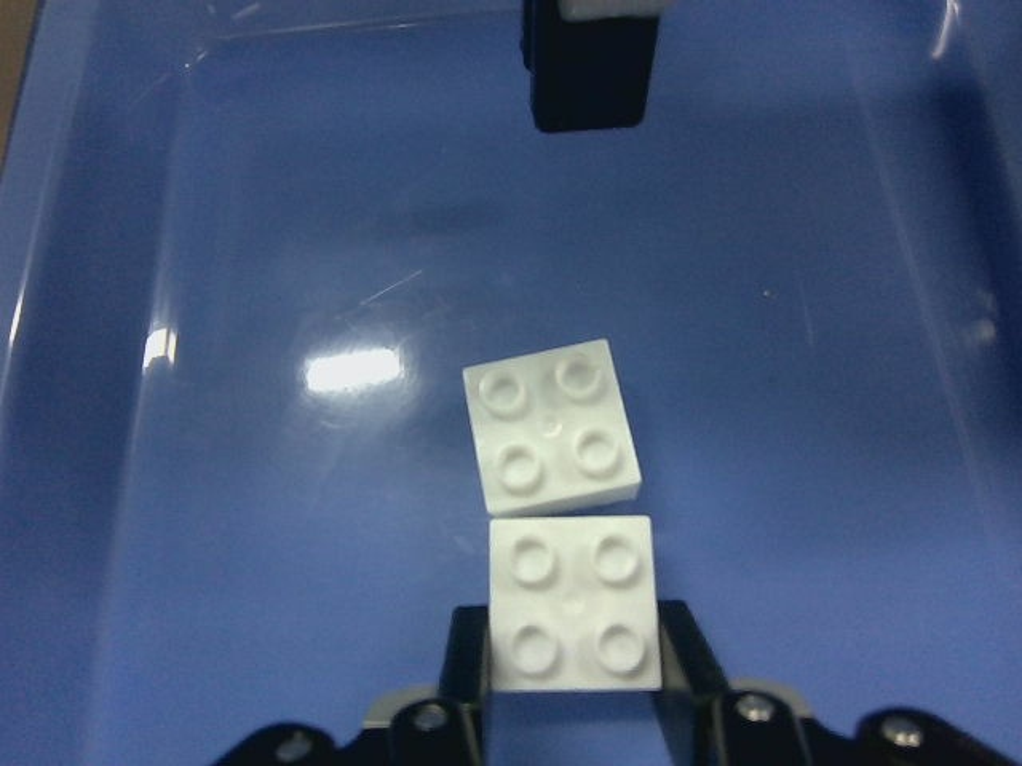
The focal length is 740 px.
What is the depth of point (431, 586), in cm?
16.4
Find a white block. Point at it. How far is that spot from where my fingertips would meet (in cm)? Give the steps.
Where the fingertips would meet: at (568, 650), depth ≈ 16.0 cm
White block: at (554, 450), depth ≈ 15.0 cm
Ahead = object depth − fingertip depth = 15.0 − 16.0 = -1.0 cm
Right of the fingertips ≈ -0.4 cm
Down from the fingertips ≈ -4.4 cm
Distance = √(ahead² + right² + down²) = √((-1.0)² + (-0.4)² + (-4.4)²) = 4.5 cm
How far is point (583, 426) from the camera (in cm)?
15.1
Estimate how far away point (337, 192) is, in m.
0.200
